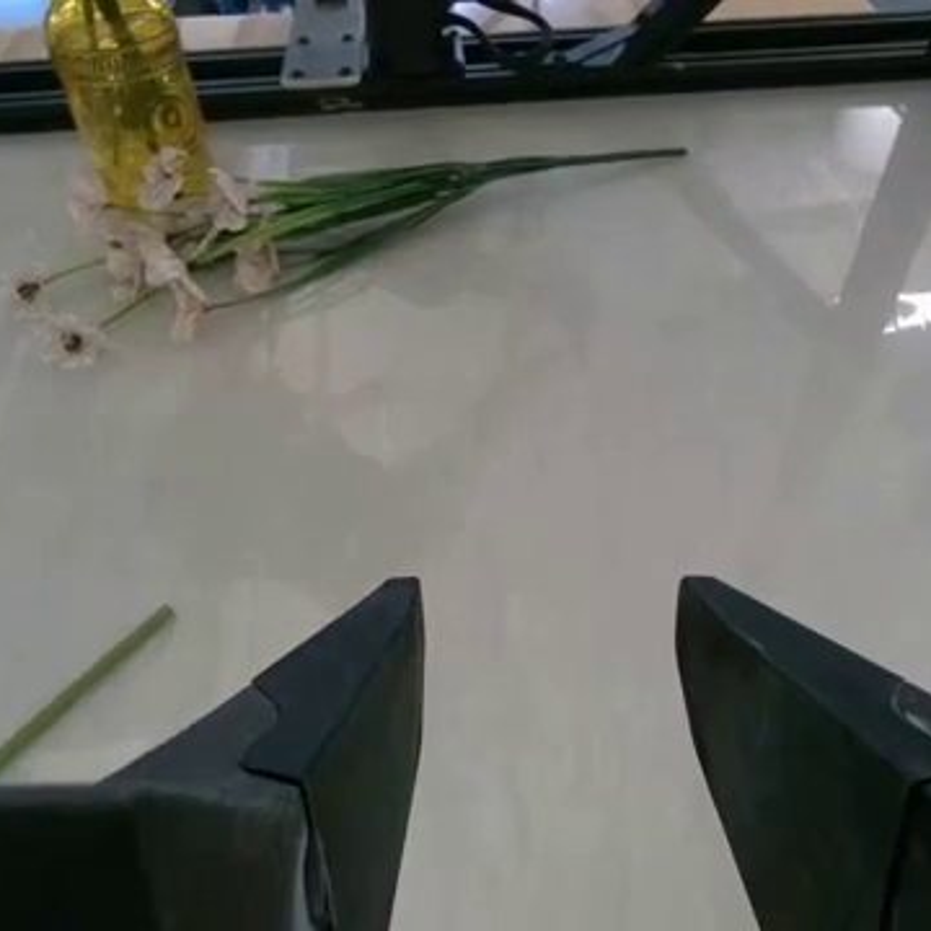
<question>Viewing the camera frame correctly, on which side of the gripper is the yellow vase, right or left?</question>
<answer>Left</answer>
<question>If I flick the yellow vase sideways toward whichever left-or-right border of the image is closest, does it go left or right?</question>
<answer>Left</answer>
